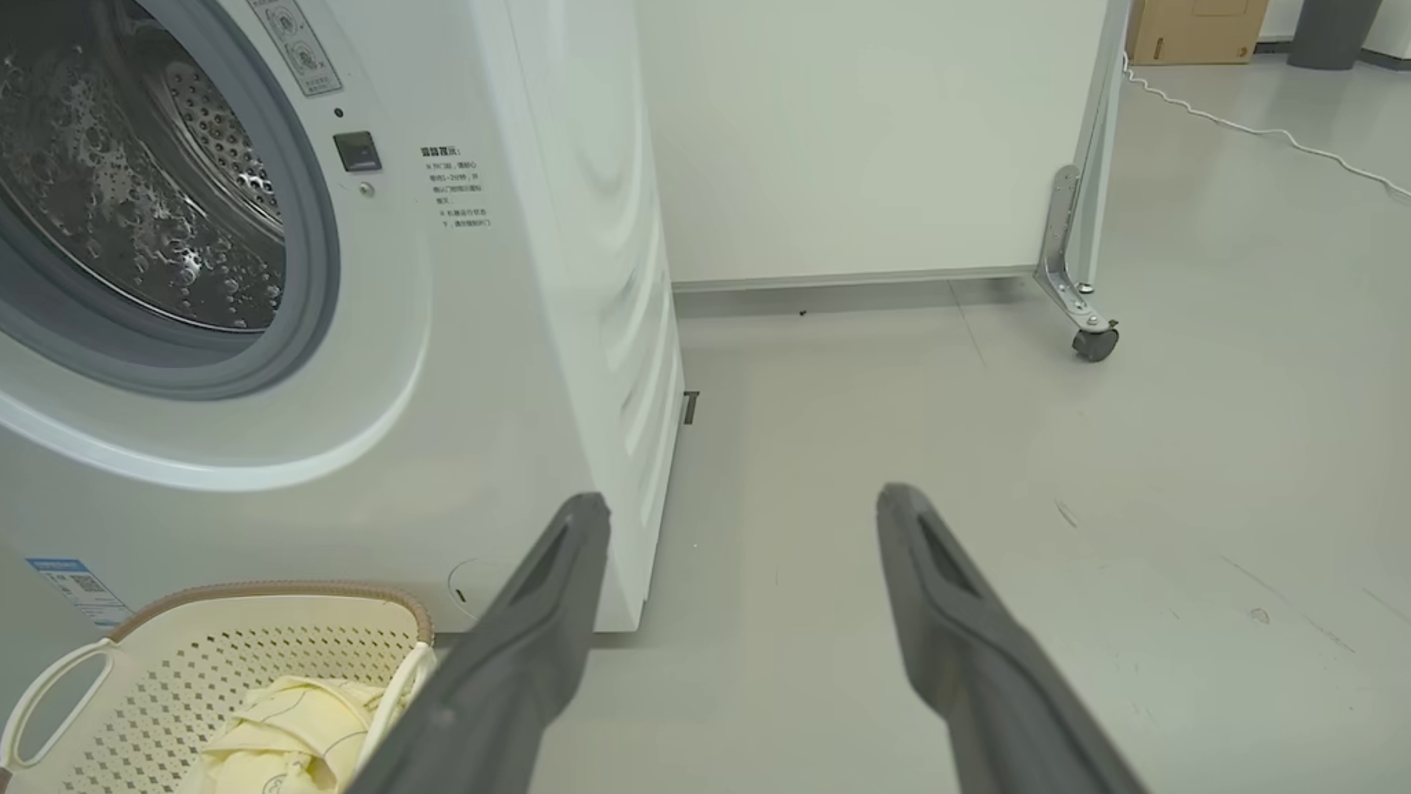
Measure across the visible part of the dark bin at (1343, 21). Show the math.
Real size ≈ 23.9 cm
Endpoints: (1302, 11), (1370, 28)
Size in pixels = sqrt((1370 - 1302)^2 + (28 - 11)^2) = 70 px
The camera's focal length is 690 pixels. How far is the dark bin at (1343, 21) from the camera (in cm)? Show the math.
Depth = focal length * real size / size in pixels = 690 * 23.9 / 70 = 235.6 cm
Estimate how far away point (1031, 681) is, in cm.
7.7
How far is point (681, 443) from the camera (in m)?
0.894
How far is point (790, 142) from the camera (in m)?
0.963
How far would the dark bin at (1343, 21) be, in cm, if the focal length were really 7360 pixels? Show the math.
Depth = focal length * real size / size in pixels = 7360 * 23.9 / 70 = 2512.9 cm
